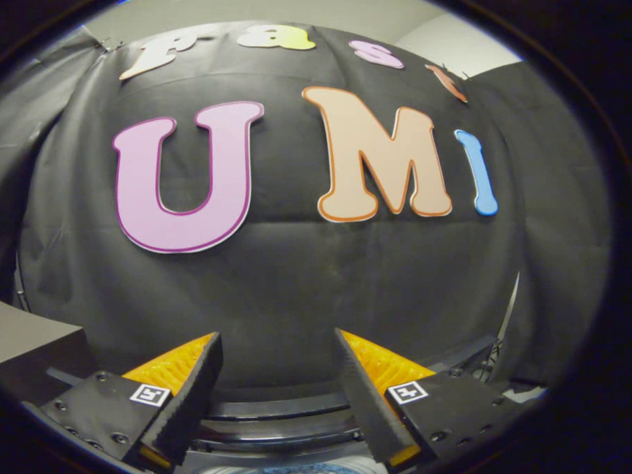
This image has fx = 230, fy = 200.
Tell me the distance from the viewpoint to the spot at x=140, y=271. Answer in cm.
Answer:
23.1 centimetres.
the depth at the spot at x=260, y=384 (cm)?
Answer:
25.0 centimetres.
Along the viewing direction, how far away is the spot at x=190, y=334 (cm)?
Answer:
23.7 centimetres.
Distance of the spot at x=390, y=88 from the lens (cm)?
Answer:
37.9 centimetres.
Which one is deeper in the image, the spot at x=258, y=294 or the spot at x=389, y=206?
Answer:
The spot at x=389, y=206.
